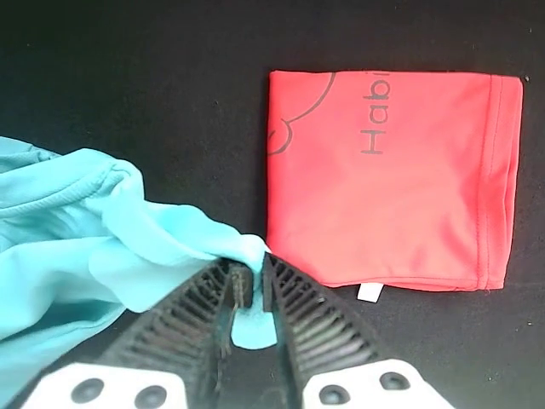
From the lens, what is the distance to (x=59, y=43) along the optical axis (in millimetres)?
269

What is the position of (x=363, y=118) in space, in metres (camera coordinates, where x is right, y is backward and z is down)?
(0.063, -0.258, -0.053)

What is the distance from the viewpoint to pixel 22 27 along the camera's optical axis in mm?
268

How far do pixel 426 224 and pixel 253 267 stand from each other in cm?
17.1

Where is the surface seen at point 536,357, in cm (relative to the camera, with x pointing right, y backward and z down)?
(20.1, -28.8, 11.9)

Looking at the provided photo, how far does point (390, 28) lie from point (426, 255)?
163 millimetres

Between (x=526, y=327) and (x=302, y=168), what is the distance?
0.208 meters

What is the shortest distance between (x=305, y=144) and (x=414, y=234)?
0.094 meters

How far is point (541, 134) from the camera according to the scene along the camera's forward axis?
28.7 cm

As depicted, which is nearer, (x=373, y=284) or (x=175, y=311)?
(x=175, y=311)

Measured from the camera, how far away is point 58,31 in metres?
0.269

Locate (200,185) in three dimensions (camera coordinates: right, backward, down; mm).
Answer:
(-48, -275, -10)

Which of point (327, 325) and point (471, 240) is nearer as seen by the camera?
point (327, 325)

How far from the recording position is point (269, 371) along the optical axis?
0.280m

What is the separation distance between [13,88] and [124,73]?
0.077 m

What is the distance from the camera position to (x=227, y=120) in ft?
0.903

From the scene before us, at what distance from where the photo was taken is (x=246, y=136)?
276mm

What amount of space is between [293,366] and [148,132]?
0.226 m

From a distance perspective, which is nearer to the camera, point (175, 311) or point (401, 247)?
point (175, 311)

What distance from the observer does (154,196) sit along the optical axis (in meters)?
0.273

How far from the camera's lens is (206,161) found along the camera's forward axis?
0.901ft
